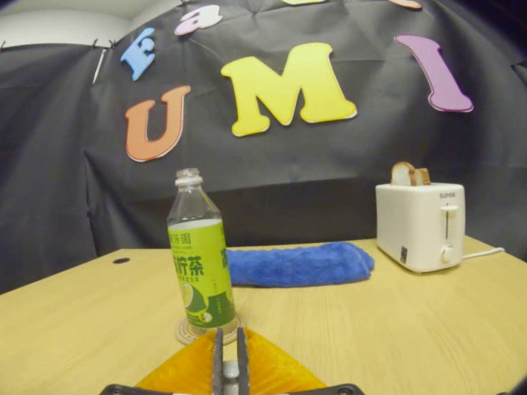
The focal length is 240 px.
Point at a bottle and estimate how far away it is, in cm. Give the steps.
Location: (195, 222)
Opposite edges: (173, 255), (225, 248)
Apparent size = √((225 - 173)² + (255 - 248)²) = 52 px
True size ≈ 5.7 cm
Depth = focal length · true size / apparent size = 240 · 5.7 / 52 = 26.3 cm
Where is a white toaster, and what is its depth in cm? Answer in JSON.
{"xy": [420, 211], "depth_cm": 29.2}
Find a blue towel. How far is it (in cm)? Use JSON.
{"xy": [335, 263], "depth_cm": 40.8}
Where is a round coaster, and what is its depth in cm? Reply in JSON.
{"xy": [185, 334], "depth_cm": 26.6}
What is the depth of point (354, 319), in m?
0.249
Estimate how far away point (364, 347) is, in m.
0.189
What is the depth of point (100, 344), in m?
0.245
